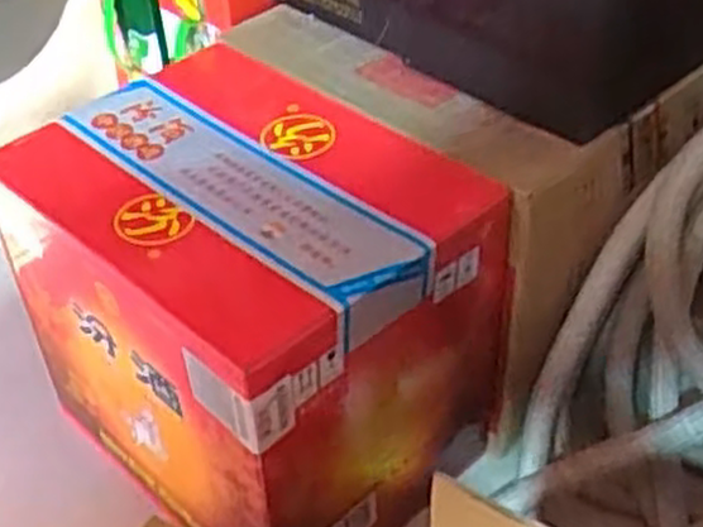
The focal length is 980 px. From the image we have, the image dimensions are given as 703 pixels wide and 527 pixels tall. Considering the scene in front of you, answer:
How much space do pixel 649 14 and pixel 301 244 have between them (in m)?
0.29

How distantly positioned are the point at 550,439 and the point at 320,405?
0.796ft

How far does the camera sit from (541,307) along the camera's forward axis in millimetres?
744

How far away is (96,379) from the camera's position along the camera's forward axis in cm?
77.8

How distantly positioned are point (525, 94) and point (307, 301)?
11.00 inches

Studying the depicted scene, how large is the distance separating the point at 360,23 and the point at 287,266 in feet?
0.96

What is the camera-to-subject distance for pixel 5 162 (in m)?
0.71

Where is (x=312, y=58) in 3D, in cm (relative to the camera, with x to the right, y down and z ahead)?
(-3.3, -17.2, 82.8)

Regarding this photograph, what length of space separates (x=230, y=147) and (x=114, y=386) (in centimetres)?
21.0

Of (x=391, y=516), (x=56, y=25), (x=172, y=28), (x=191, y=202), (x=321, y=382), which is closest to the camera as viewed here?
(x=321, y=382)

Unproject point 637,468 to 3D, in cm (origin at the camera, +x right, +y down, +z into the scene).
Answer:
(20.9, 15.0, 72.1)

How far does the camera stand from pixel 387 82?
0.80m

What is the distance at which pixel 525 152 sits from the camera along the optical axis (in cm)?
72.2

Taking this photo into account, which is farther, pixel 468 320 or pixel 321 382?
pixel 468 320

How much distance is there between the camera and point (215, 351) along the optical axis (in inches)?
22.49

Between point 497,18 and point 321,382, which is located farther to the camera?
point 497,18

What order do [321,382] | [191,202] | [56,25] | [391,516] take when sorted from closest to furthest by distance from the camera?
[321,382] → [191,202] → [391,516] → [56,25]

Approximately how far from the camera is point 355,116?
751mm

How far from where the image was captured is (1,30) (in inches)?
59.49

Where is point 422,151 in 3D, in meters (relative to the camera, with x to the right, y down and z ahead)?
(0.051, -0.081, 0.713)

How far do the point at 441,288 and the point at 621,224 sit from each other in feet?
0.50

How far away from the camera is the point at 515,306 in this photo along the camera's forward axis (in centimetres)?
72.9

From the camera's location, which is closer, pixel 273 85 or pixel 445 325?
pixel 445 325
